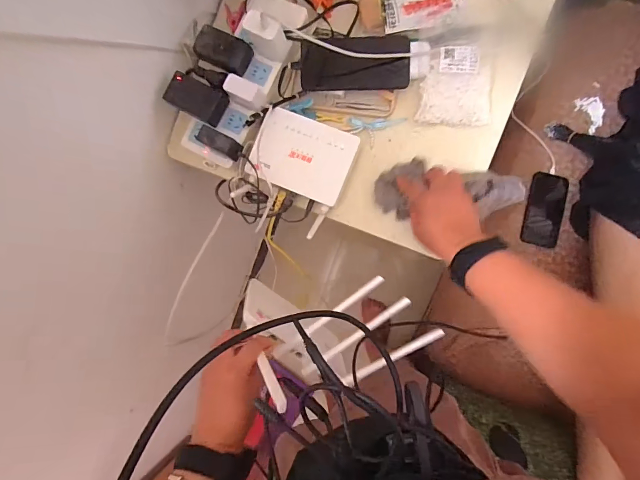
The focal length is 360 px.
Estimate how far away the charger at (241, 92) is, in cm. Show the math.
Edge pixels: (223, 83), (266, 103)
Physical size across the line of sight: about 7.1 cm
Size in pixels = sqrt((266 - 223)^2 + (103 - 83)^2) = 47 px
Distance from the camera = focal length * physical size / size in pixels = 360 * 7.1 / 47 = 54.4 cm
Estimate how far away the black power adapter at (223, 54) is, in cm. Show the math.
Edge pixels: (195, 37), (250, 63)
Physical size across the line of sight: about 9.1 cm
Size in pixels = sqrt((250 - 195)^2 + (63 - 37)^2) = 61 px
Distance from the camera = focal length * physical size / size in pixels = 360 * 9.1 / 61 = 53.7 cm
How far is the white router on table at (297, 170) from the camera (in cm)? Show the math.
Edge pixels: (351, 134), (308, 239)
Physical size across the line of sight: about 16.8 cm
Size in pixels = sqrt((351 - 308)^2 + (239 - 134)^2) = 113 px
Distance from the camera = focal length * physical size / size in pixels = 360 * 16.8 / 113 = 53.5 cm
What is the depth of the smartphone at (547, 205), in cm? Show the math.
Edge pixels: (551, 173), (536, 246)
Physical size across the line of sight: about 17.1 cm
Size in pixels = sqrt((551 - 536)^2 + (246 - 173)^2) = 75 px
Distance from the camera = focal length * physical size / size in pixels = 360 * 17.1 / 75 = 82.1 cm
